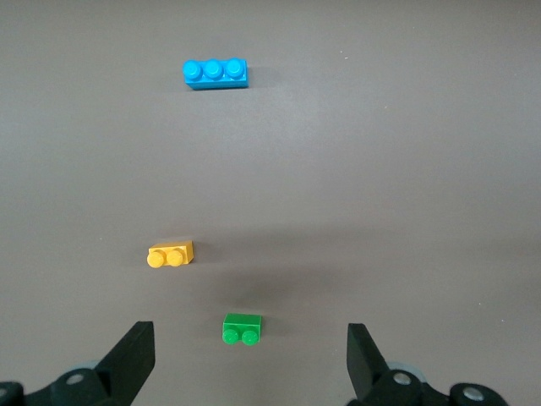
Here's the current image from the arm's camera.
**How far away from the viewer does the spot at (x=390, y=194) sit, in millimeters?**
555 millimeters.

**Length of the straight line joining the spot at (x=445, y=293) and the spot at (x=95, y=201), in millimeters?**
633 millimeters.

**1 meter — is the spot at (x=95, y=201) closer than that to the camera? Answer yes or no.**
Yes.

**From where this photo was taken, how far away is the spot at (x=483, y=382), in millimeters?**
599 millimeters.

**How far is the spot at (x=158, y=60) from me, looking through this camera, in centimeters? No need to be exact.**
53 centimeters.

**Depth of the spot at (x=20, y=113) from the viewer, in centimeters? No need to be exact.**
55 centimeters.

